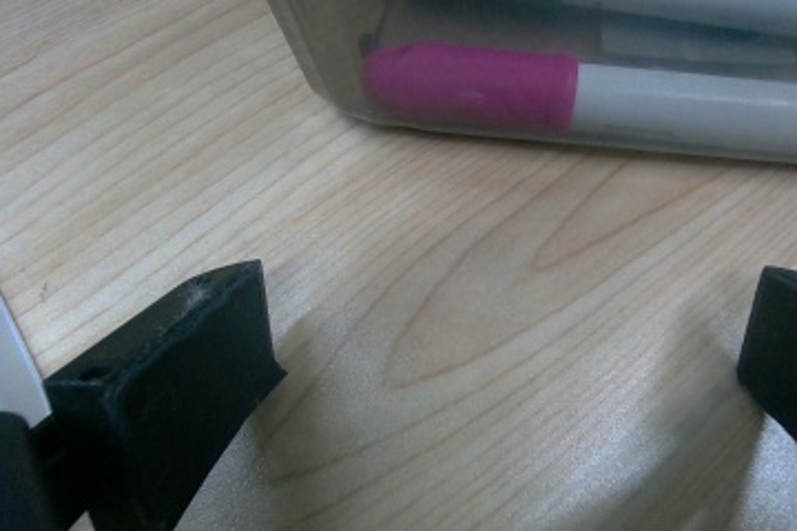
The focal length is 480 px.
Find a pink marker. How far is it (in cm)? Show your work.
Location: (435, 82)
Edges: (644, 139), (651, 71)
Apparent span = √((651 - 644)² + (139 - 71)²) = 68 px
Real span ≈ 1.4 cm
Depth = focal length × real span / apparent span = 480 × 1.4 / 68 = 9.9 cm
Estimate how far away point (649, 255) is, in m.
0.110
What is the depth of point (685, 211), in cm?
11.4
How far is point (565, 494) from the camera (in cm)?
9.0
